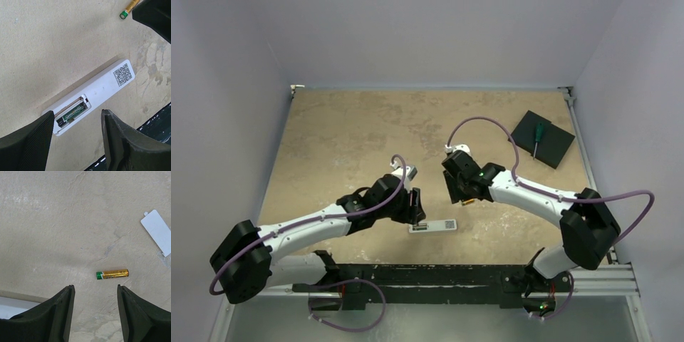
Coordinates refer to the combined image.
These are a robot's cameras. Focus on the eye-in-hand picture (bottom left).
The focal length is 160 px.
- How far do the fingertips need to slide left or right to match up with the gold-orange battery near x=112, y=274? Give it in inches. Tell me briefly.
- 0.8 inches right, approximately.
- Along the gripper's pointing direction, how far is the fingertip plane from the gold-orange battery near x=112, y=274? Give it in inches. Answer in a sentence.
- I'd say 1.7 inches.
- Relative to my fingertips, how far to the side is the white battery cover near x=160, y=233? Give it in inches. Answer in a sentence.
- That's 3.3 inches right.
